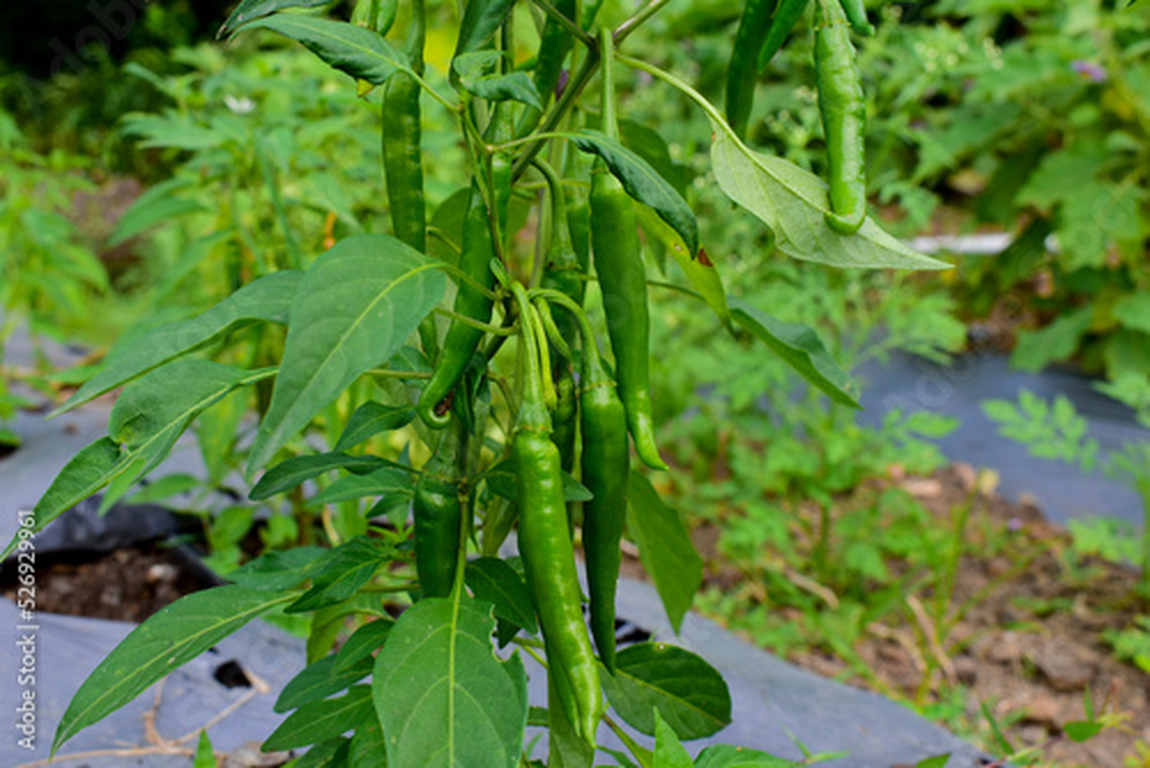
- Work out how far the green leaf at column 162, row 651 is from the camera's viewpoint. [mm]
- roughly 438 mm
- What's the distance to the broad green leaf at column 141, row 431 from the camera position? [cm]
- roughly 43.0 cm
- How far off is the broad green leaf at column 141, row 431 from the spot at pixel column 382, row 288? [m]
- roughly 0.103 m
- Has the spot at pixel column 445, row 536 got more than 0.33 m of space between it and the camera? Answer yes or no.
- yes
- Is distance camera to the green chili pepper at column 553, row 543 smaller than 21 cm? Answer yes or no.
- no
